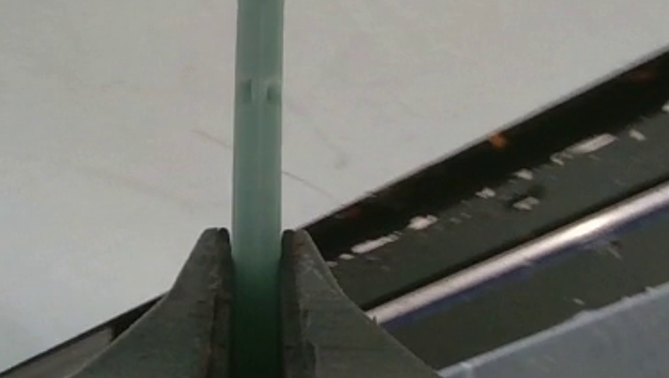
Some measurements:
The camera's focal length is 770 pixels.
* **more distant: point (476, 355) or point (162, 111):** point (476, 355)
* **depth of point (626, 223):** 36 cm
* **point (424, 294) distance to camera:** 38 cm
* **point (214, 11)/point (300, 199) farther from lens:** point (300, 199)
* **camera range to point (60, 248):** 33 cm
